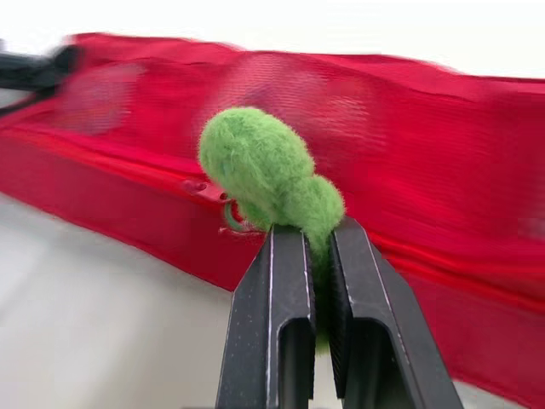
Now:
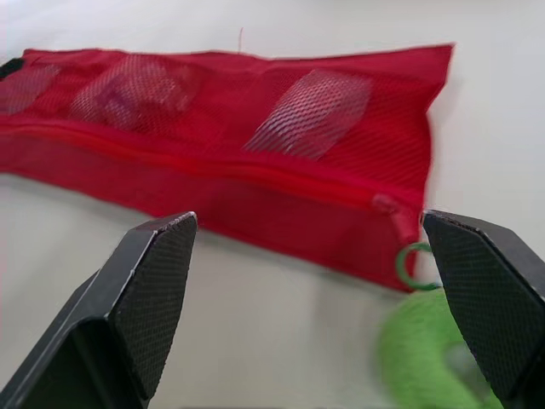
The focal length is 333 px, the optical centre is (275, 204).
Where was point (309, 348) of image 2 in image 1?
out of view
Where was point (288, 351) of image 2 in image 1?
out of view
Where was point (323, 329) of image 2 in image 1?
out of view
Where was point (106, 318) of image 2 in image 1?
on the gripper
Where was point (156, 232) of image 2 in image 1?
on the gripper
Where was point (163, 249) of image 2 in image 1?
on the gripper
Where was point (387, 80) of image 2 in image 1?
out of view
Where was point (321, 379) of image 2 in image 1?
out of view
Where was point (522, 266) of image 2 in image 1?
on the gripper
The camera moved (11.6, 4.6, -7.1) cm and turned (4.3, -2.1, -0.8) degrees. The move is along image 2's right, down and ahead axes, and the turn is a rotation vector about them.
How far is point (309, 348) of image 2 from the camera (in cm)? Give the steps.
In image 1: out of view, so can't triangulate
Estimated depth ≈ 13.2 cm
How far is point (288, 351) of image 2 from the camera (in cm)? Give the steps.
In image 1: out of view, so can't triangulate
Estimated depth ≈ 13.2 cm
